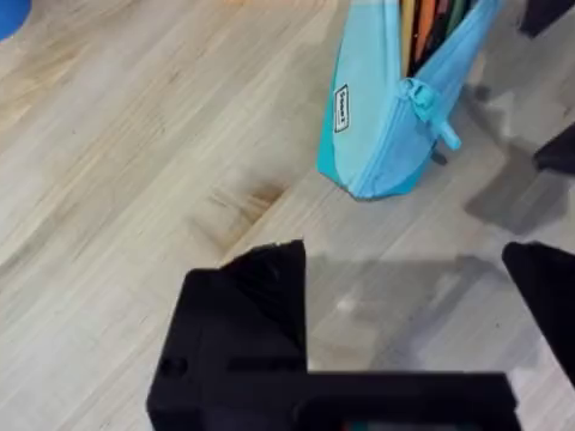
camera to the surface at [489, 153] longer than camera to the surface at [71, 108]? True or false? false
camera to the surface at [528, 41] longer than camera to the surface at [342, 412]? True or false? true
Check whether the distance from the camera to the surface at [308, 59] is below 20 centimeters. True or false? false
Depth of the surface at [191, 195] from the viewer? roughly 36.7 centimeters
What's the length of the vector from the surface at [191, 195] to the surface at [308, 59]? roughly 15.3 centimeters
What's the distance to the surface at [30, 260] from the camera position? roughly 37.9 centimeters
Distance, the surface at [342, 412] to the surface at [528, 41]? roughly 37.2 centimeters
